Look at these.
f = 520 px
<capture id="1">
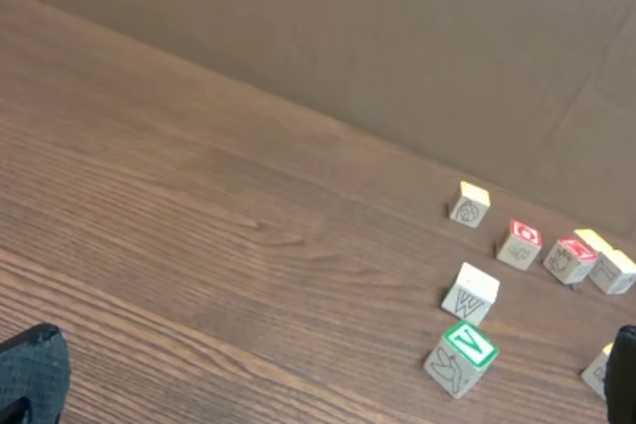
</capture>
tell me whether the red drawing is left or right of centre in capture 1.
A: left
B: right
B
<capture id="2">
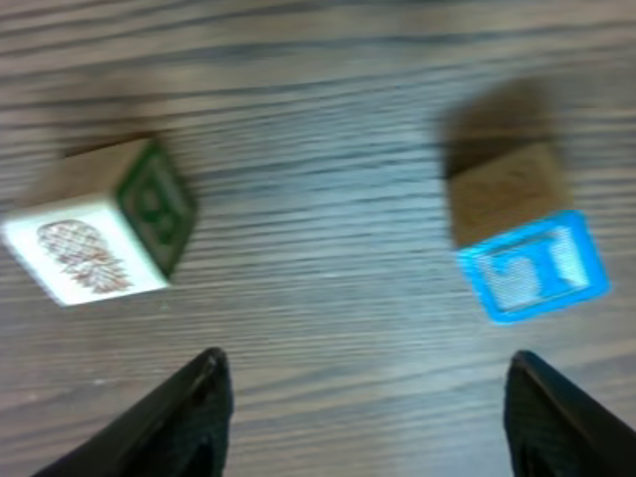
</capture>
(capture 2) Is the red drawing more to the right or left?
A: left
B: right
A
